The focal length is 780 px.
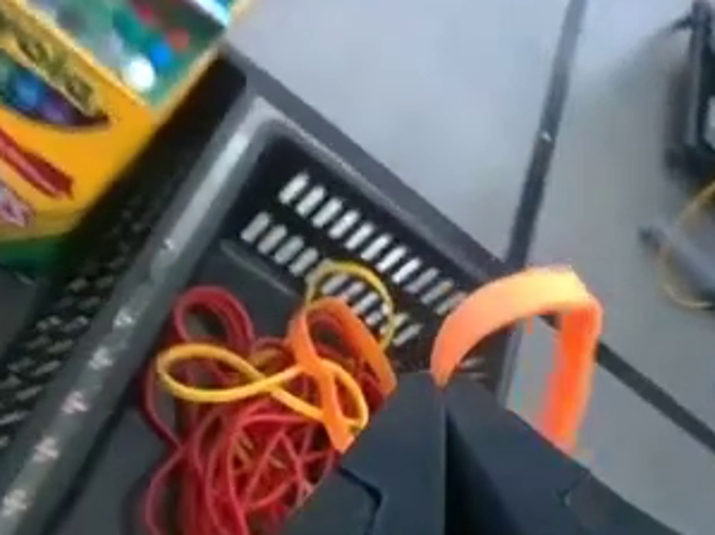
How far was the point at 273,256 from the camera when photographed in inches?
10.99

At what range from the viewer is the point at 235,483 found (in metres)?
0.23

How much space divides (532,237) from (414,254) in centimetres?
176.7

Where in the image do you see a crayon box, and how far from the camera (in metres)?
[10, 39], 0.162 metres

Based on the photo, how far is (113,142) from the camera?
17.3 cm

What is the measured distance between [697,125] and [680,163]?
133 mm

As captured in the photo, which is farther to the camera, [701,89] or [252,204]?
[701,89]

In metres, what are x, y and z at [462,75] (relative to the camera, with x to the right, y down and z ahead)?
(0.284, -0.519, 2.081)

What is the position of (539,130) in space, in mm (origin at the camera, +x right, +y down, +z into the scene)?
(517, -391, 2190)

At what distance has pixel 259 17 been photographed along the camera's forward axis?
1731mm

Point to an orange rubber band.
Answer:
[524, 326]

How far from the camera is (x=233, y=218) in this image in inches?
10.62

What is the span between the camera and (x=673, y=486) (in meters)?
1.93

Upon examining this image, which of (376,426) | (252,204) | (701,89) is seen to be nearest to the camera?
(376,426)

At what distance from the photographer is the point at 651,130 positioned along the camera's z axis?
2.57 m

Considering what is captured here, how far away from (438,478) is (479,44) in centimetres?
223.0

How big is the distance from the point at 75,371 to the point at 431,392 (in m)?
0.11

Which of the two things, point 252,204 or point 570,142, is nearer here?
point 252,204

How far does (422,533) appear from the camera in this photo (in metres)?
0.06
